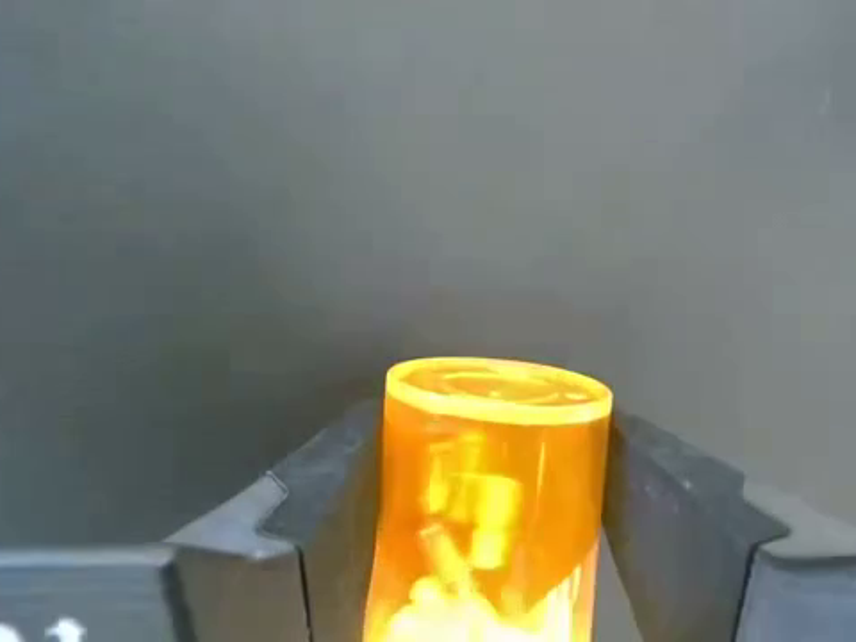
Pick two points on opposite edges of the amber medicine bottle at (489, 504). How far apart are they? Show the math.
True size: about 3.5 cm
Edge pixels: (381, 495), (599, 515)
Size in pixels = sqrt((599 - 381)^2 + (515 - 495)^2) = 219 px
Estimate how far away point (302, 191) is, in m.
0.12
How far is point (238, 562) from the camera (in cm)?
4.6
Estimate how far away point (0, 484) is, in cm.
10.8
